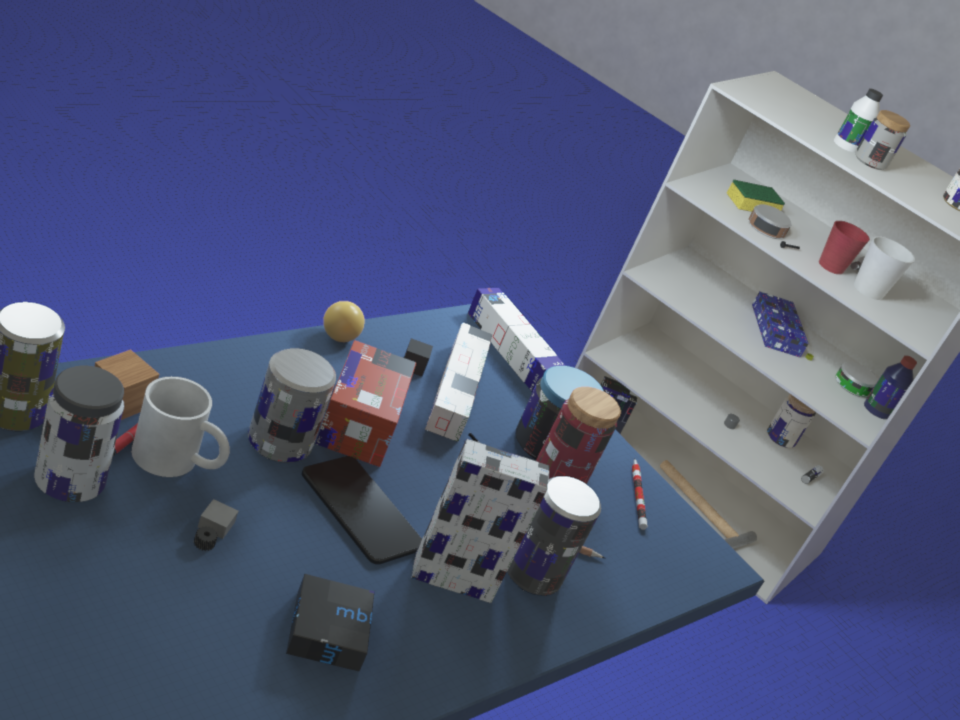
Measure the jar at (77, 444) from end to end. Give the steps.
Real span ≈ 13.7 cm
Edges: (66, 501), (93, 366)
Apparent span = √((93 − 66)² + (501 − 366)²) = 138 px
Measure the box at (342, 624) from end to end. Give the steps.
Real span ≈ 7.3 cm
Edges: (294, 613), (369, 631)
Apparent span = √((369 − 294)² + (631 − 613)²) = 77 px
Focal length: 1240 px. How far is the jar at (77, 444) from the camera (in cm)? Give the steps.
Distance = focal length × real span ÷ apparent span = 1240 × 13.7 ÷ 138 = 123.1 cm
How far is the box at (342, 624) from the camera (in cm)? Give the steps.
Distance = focal length × real span ÷ apparent span = 1240 × 7.3 ÷ 77 = 117.6 cm
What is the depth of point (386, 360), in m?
1.481
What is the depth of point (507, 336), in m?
1.690
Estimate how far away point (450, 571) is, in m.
1.292
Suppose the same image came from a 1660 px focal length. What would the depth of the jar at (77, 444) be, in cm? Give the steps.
Distance = focal length × real span ÷ apparent span = 1660 × 13.7 ÷ 138 = 164.8 cm
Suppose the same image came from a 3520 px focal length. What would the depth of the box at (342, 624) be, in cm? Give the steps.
Distance = focal length × real span ÷ apparent span = 3520 × 7.3 ÷ 77 = 333.7 cm
